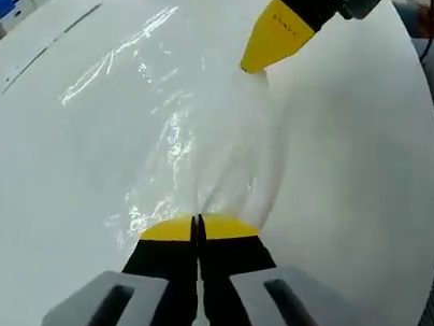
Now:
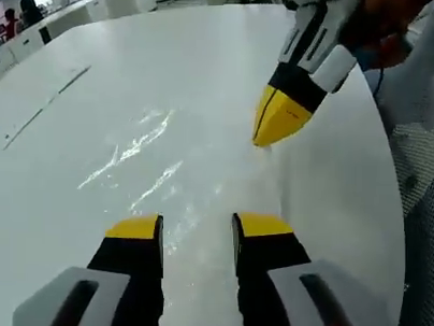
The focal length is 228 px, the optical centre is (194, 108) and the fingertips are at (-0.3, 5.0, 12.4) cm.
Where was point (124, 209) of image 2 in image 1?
[114, 149]
